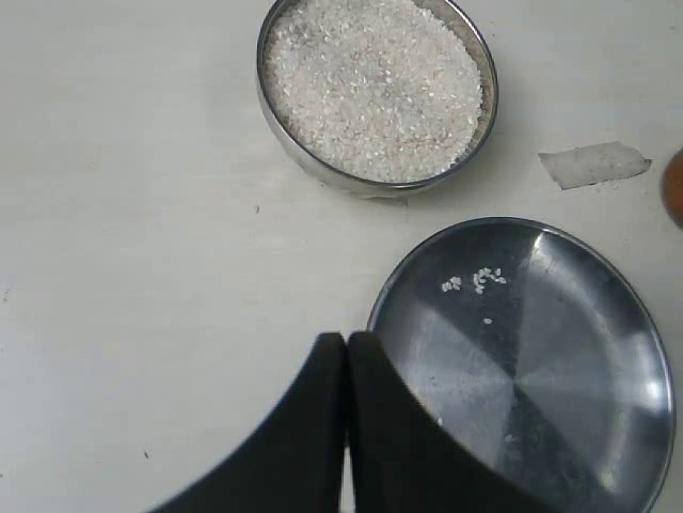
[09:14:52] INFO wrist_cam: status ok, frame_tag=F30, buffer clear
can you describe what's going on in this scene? a dark gripper reaches in from the bottom over a white surface. there's a metal bowl of white, rice-like grains at the top and a shallow metal dish on the right with just a few grains in it. a strip of tape and part of a rounded orange-brown thing are near the right edge.
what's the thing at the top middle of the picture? it's a round metal bowl filled with white grains that look like rice.
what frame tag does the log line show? it's F30
Distance, please: fingertips to the bowl @ (280, 112). I need it in centimetres. The bowl @ (280, 112) is 18.3 centimetres away.
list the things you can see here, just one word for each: bowl, grains, dish, tape, gripper, table
